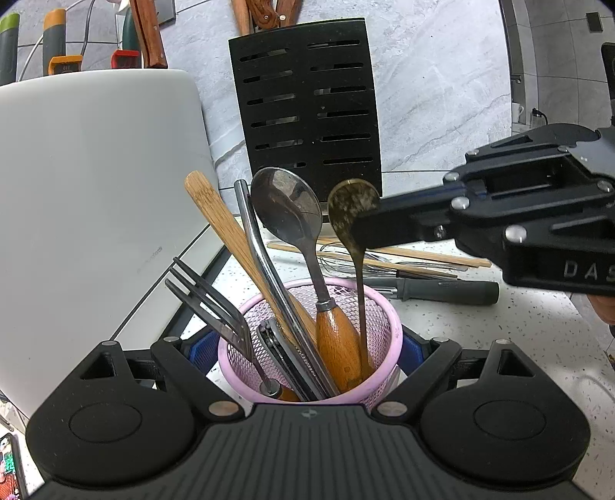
**what is distance of point (x=378, y=255) to the camera
a) 0.172 m b) 0.082 m c) 0.361 m**
c) 0.361 m

**what is distance of point (x=464, y=317) to the camera
a) 0.245 m b) 0.452 m**
a) 0.245 m

**what is distance of the speckled bench near (x=499, y=327) to the camera
a) 0.222 m b) 0.102 m c) 0.069 m d) 0.150 m**
a) 0.222 m

**what is distance of the dark-handled whisk near (x=447, y=288) to the camera
a) 0.259 m b) 0.497 m c) 0.135 m**
a) 0.259 m

**what is distance of point (x=83, y=206) to the camera
a) 0.109 m b) 0.073 m c) 0.160 m d) 0.237 m**
c) 0.160 m

**what is distance of point (x=192, y=110) to the camera
a) 0.316 m b) 0.209 m**
a) 0.316 m

**Tell me the distance between the camera and point (x=347, y=160).
a) 0.327 m b) 0.178 m**
a) 0.327 m

**Where along the depth axis is point (x=143, y=85), counting from the camera?
a) 0.349 m b) 0.217 m c) 0.134 m**
b) 0.217 m

